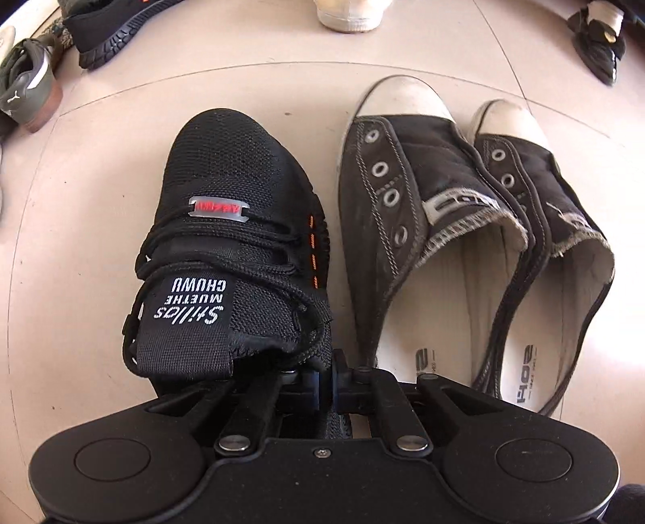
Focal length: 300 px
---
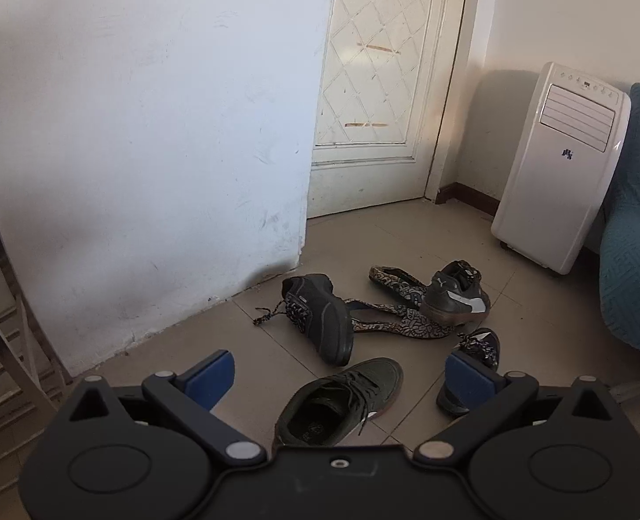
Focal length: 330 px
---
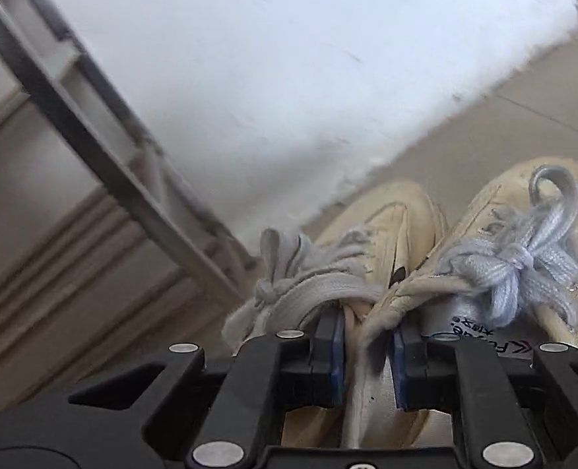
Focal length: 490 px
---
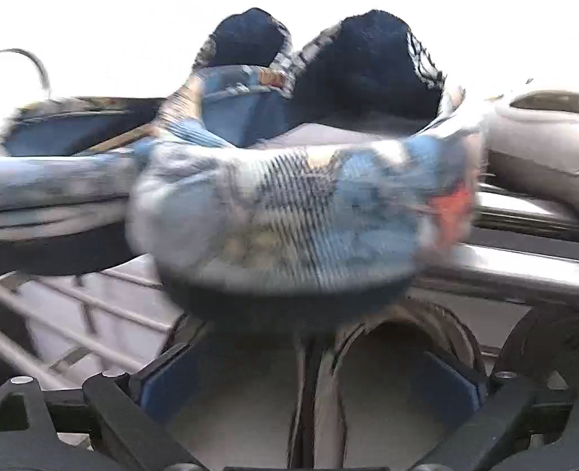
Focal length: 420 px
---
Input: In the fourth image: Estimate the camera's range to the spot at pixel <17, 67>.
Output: 0.564 m.
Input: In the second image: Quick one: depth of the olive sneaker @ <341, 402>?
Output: 0.446 m.
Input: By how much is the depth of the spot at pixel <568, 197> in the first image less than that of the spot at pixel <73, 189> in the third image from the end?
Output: 0.220 m.
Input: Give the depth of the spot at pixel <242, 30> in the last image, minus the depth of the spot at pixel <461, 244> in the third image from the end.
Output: -0.815 m.
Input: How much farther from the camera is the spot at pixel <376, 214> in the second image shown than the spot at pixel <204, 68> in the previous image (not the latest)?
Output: 0.679 m.
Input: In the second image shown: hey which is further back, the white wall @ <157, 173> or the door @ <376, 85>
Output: The door.
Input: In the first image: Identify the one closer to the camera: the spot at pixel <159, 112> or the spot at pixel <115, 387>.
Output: The spot at pixel <115, 387>.
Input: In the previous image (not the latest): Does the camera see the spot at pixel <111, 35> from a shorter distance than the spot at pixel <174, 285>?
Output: Yes.
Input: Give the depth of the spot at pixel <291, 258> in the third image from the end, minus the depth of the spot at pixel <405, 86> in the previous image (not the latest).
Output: 0.240 m.
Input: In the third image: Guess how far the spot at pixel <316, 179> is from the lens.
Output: 0.612 m.
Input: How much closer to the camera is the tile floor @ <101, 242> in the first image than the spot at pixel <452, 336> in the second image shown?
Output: 0.484 m.
